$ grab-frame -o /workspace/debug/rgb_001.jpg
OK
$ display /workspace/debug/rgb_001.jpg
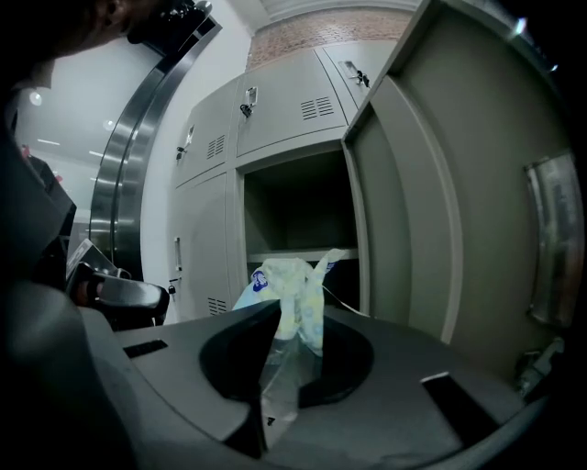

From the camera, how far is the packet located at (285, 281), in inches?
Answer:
5.0 in
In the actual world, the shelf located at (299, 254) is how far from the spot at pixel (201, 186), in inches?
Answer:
13.1 in
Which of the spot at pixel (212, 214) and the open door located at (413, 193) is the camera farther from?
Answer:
the spot at pixel (212, 214)
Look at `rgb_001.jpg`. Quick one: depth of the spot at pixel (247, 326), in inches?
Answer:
2.6 in
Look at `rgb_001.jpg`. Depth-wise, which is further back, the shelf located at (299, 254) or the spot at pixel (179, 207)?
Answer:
the spot at pixel (179, 207)
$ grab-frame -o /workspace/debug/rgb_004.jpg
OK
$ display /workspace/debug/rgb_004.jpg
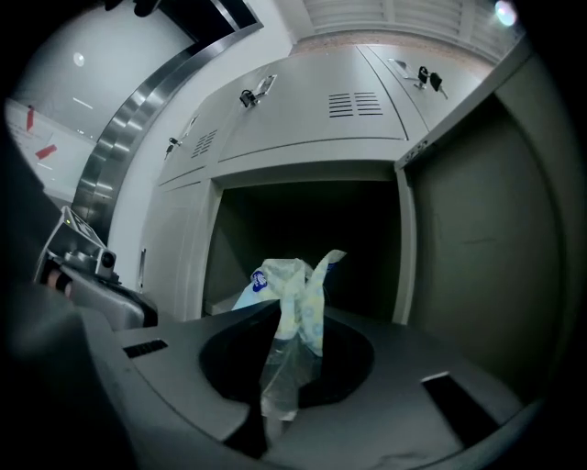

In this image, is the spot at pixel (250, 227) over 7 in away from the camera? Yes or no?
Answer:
yes
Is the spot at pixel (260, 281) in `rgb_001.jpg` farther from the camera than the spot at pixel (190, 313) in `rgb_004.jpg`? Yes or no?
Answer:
no
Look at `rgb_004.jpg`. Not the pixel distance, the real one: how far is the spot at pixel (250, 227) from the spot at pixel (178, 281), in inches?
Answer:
8.1 in
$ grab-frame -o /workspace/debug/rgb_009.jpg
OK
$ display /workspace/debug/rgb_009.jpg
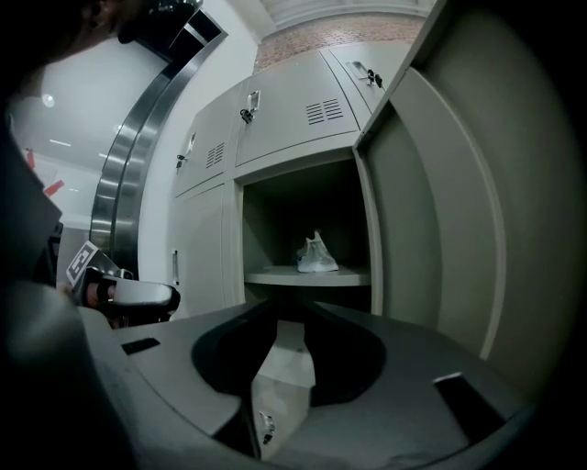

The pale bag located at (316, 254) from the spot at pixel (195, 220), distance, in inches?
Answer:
12.6 in
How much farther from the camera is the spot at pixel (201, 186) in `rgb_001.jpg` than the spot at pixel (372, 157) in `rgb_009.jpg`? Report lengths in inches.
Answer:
6.9 in
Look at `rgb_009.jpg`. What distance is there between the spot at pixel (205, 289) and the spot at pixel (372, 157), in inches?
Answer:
16.6 in
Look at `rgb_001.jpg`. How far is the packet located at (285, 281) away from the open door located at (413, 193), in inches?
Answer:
6.0 in
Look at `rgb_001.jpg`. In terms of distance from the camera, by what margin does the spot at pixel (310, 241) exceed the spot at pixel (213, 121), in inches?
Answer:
11.5 in
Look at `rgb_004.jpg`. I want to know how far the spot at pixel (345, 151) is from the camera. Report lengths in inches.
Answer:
5.0 in
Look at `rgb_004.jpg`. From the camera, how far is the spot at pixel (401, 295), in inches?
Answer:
3.3 in
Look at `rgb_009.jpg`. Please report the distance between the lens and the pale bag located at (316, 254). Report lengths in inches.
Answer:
12.0 in
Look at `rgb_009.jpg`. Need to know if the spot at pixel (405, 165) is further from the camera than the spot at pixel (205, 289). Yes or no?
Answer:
no
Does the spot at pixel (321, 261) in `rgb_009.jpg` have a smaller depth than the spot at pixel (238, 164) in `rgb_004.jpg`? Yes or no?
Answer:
no
